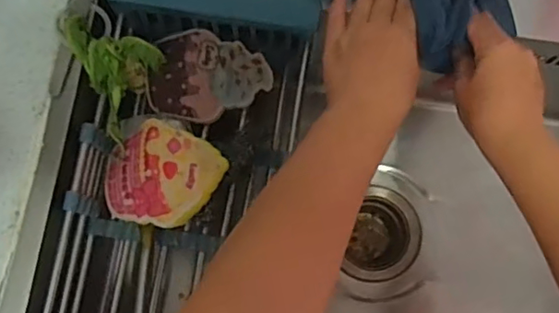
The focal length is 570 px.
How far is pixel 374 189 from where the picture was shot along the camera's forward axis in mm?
688

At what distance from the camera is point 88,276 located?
54.6 centimetres

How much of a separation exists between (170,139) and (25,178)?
12.6 centimetres

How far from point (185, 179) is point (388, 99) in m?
0.191

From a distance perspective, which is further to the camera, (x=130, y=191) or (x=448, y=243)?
(x=448, y=243)

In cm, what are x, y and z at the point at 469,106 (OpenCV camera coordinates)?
(14.9, -3.9, 44.9)

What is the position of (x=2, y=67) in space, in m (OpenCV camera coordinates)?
(-0.243, -0.078, 0.503)

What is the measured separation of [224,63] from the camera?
0.554 meters

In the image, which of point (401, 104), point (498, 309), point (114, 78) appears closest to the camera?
point (401, 104)

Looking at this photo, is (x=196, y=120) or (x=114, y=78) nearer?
(x=114, y=78)

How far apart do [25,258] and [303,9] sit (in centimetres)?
32.4

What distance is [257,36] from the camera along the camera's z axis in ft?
1.797

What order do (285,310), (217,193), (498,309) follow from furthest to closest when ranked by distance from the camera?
(498,309)
(217,193)
(285,310)

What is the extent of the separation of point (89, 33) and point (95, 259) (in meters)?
0.216

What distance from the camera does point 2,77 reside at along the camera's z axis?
50.1 cm

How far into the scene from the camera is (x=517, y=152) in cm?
39.6

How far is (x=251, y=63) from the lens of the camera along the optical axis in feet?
1.826

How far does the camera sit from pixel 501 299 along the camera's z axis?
669 mm

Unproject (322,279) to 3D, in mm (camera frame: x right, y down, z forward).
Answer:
(25, 72, 334)

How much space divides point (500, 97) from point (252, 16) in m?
0.235

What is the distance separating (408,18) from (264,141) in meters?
0.169

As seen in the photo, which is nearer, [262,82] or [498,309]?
[262,82]

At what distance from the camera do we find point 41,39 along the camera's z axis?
0.511 m
